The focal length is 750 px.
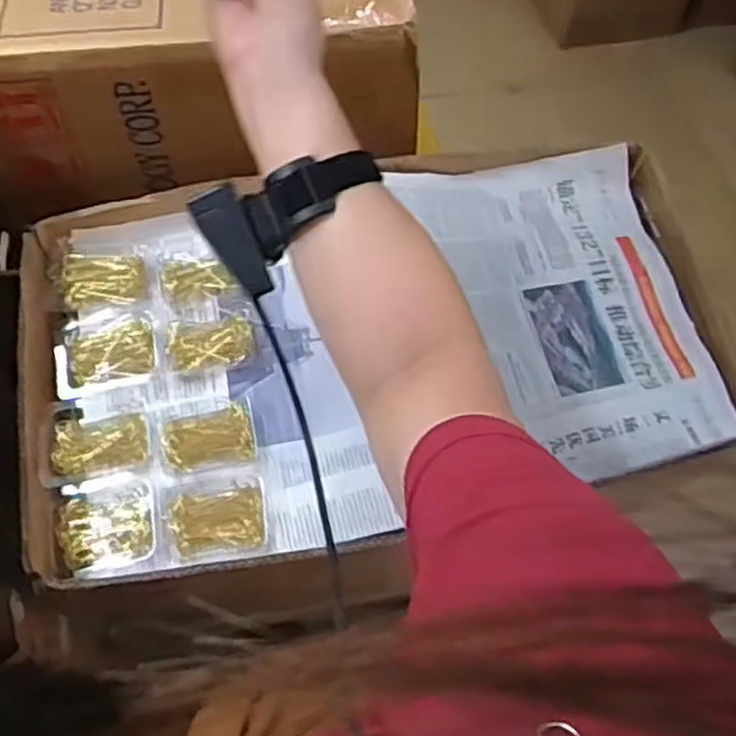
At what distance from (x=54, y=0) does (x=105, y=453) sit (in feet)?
1.558

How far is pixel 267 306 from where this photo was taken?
0.679 m

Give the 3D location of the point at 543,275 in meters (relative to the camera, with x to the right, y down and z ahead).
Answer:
(0.167, -0.088, 0.712)

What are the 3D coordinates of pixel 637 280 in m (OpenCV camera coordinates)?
(0.257, -0.084, 0.715)

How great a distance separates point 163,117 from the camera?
830 mm

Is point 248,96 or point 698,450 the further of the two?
point 698,450

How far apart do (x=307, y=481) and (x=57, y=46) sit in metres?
0.484

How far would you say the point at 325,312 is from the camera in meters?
0.450

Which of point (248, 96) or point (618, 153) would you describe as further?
point (618, 153)

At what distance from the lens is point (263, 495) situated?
607mm

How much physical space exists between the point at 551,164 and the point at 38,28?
524 millimetres

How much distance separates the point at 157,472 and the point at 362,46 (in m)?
0.471

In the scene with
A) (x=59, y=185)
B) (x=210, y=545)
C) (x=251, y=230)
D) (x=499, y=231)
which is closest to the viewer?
(x=251, y=230)

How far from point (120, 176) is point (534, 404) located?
52.8 centimetres

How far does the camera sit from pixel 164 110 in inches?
32.53

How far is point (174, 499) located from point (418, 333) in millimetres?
284

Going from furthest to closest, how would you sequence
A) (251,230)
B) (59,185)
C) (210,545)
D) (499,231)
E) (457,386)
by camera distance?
1. (59,185)
2. (499,231)
3. (210,545)
4. (251,230)
5. (457,386)

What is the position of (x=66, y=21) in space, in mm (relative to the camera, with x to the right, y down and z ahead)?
(-295, -339, 746)

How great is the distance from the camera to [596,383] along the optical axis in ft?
2.201

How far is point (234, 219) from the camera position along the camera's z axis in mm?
460

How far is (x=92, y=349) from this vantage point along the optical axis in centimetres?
64.0

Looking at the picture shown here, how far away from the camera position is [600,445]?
2.048 ft
